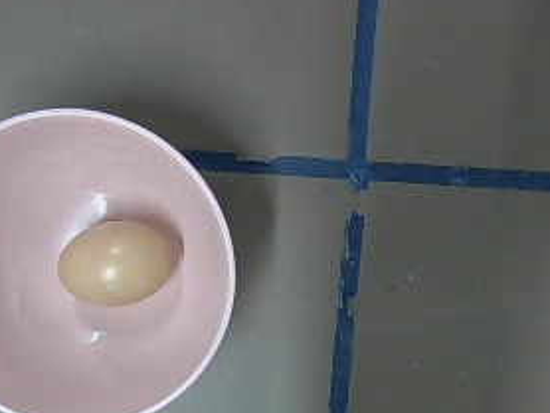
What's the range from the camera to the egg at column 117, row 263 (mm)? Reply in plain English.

About 456 mm.

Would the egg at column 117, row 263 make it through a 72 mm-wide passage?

Yes

